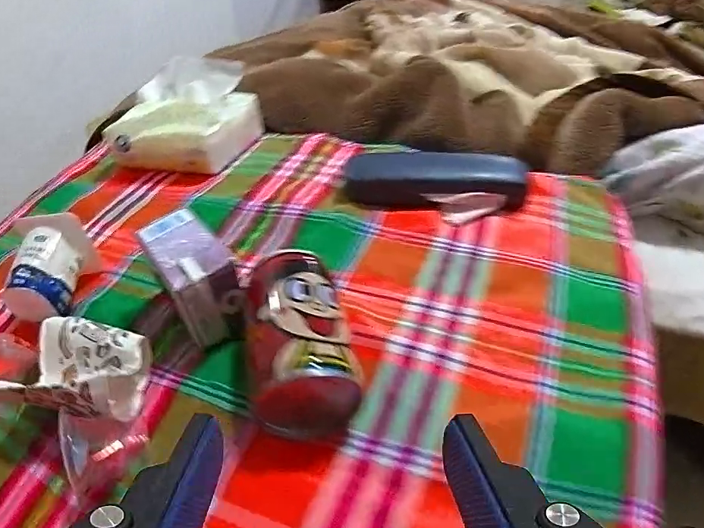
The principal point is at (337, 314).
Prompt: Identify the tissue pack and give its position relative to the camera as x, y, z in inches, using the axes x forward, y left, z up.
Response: [15.7, 5.1, 6.6]

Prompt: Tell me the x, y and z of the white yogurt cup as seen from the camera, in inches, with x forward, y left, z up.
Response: [10.6, 7.5, 1.1]

